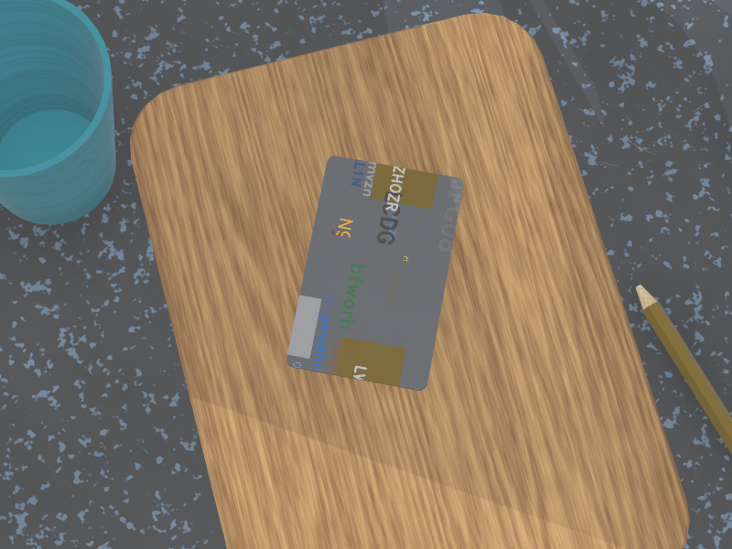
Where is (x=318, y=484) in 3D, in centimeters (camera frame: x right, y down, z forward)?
(-1.7, 7.8, 61.2)

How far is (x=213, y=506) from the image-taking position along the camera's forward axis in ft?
2.48

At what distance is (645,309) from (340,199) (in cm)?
19.9

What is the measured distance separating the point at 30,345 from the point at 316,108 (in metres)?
0.21

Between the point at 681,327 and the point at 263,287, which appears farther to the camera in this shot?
the point at 681,327

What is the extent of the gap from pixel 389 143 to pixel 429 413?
0.356 ft

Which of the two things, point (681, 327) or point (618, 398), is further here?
point (681, 327)

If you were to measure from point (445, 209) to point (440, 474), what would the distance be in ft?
0.34

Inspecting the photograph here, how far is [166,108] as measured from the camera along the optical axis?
0.65 meters

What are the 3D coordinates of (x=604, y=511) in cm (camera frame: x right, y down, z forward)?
(8.8, 8.7, 61.0)

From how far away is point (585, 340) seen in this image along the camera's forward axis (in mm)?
628

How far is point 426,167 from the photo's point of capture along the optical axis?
64.7cm

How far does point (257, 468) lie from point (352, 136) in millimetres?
136

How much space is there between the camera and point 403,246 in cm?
63.7

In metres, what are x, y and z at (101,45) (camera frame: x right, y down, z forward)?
(-0.113, -0.097, 0.704)

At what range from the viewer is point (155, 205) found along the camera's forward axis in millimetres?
642

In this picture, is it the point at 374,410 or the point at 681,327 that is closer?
the point at 374,410

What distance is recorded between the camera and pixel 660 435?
2.027ft

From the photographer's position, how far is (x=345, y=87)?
65.6 centimetres

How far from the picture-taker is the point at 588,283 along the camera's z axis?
634 millimetres

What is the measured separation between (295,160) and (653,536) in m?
0.20
